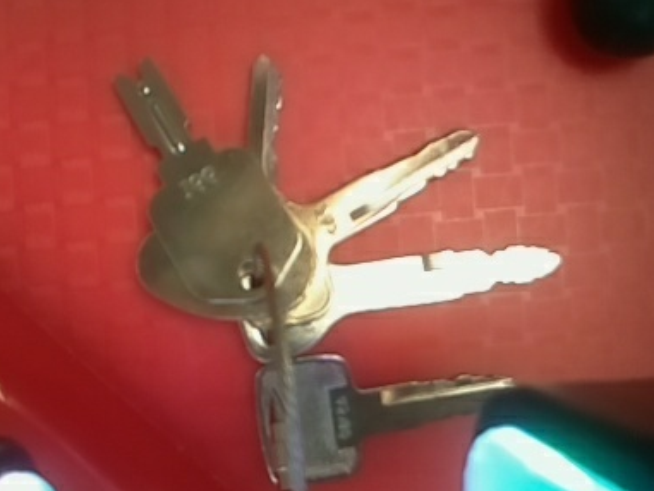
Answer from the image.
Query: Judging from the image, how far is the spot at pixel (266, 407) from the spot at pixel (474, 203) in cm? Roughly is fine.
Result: The 3D distance between the spot at pixel (266, 407) and the spot at pixel (474, 203) comes to 6 centimeters.
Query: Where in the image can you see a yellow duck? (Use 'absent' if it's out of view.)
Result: absent
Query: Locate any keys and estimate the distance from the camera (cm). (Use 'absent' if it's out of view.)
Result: (261, 254), 10 centimeters
